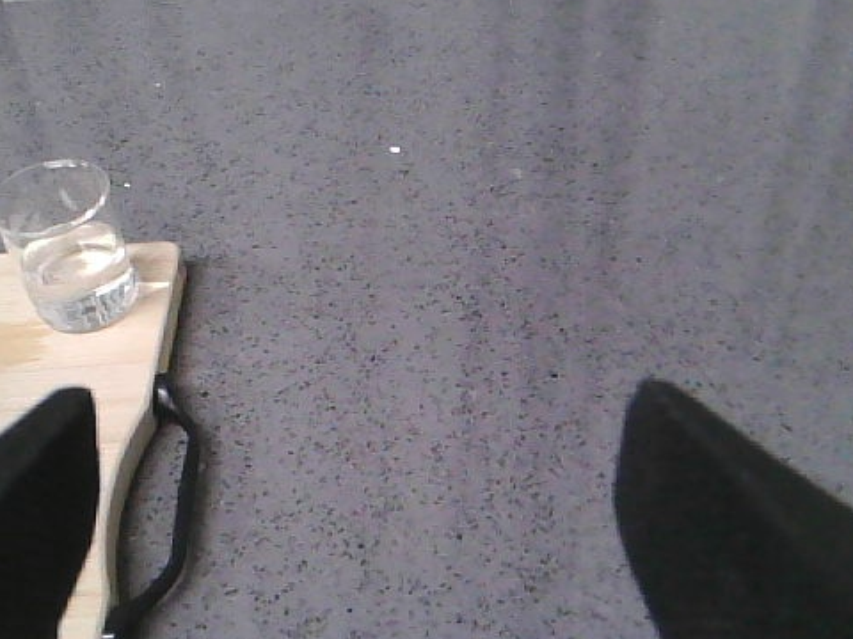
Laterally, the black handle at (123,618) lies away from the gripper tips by 7.9cm left.
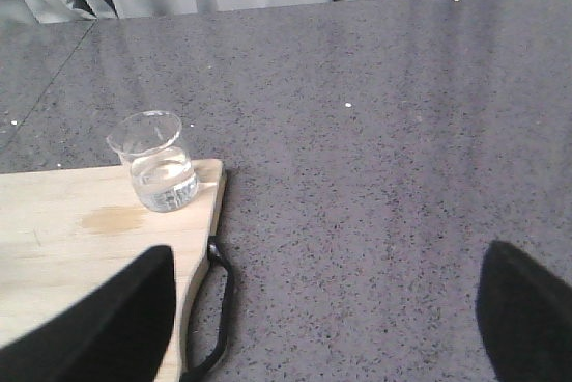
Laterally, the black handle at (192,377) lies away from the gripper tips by 7.8cm left.
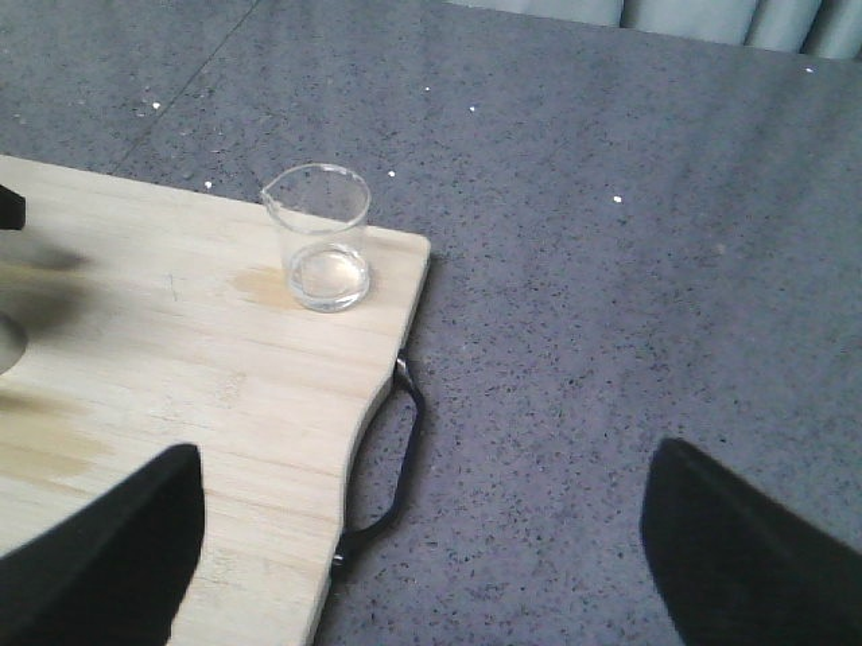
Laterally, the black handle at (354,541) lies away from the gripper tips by 3.2cm left.
